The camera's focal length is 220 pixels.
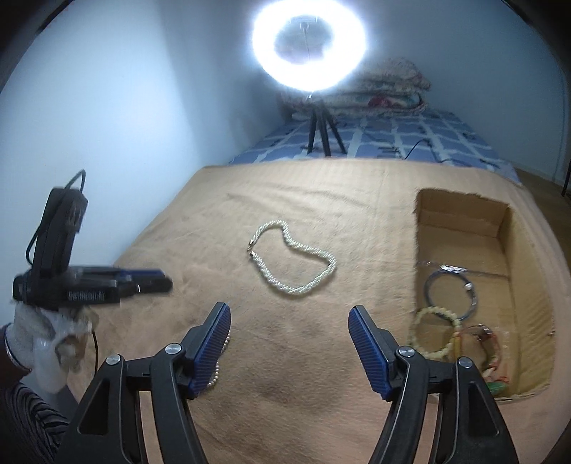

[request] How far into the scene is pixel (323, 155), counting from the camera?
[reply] 58.4 cm
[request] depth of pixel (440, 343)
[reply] 16.5 cm
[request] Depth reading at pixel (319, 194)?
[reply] 41.6 cm
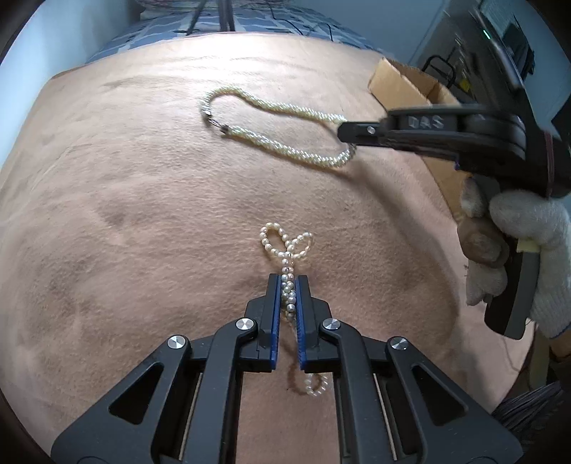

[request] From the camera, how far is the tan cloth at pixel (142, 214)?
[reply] 13.8 cm
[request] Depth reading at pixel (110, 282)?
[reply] 11.2 cm
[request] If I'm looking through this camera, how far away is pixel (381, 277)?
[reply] 15.5 cm
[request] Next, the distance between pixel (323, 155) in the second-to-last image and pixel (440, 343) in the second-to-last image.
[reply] 55.5 cm
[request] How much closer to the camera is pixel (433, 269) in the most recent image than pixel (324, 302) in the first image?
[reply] 8.0 cm
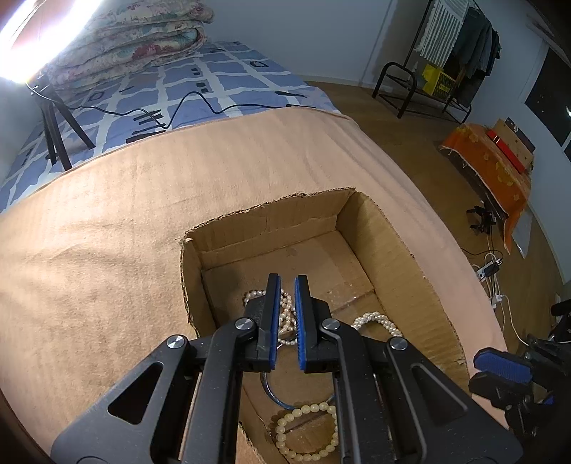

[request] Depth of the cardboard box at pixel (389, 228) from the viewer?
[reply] 18.5 cm
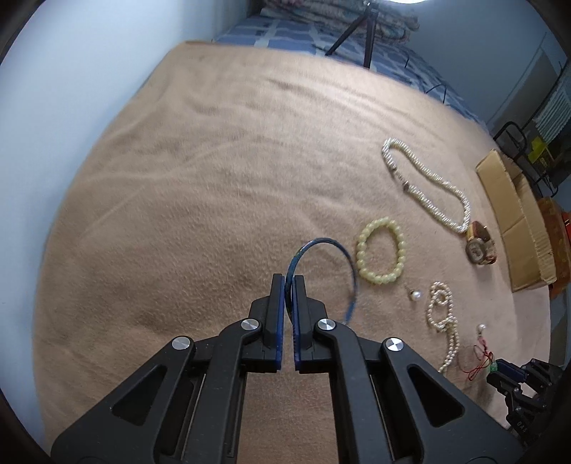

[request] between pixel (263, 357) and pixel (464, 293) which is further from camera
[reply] Pixel (464, 293)
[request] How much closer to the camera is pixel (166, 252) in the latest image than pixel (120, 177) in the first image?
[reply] 27.7 cm
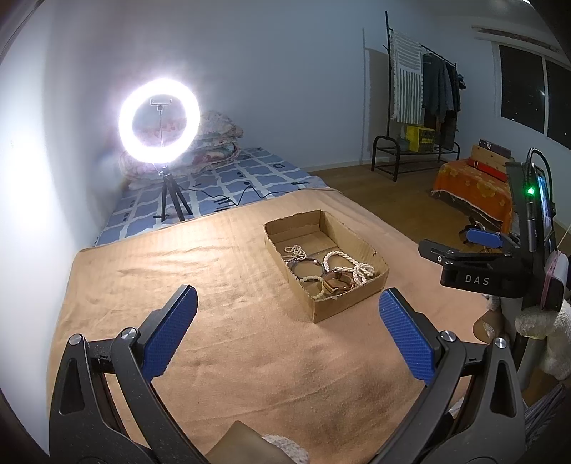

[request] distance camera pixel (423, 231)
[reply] 116.1 cm
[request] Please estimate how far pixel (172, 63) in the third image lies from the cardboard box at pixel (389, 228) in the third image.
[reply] 90.1 cm
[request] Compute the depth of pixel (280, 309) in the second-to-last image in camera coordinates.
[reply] 9.1 cm
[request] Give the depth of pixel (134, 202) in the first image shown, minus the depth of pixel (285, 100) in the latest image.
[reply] -117.4 cm
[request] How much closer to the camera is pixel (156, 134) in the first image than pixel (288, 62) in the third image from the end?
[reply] 77.1 cm
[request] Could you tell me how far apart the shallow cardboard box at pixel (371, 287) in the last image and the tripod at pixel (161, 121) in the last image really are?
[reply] 72.1 cm
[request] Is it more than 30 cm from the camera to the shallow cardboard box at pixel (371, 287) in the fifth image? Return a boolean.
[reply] True
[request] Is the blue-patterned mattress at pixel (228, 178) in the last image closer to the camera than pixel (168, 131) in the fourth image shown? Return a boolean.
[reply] False
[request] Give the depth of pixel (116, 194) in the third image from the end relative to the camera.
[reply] 22.3 cm
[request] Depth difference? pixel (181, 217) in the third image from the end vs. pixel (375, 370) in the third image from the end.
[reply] 16.4 cm
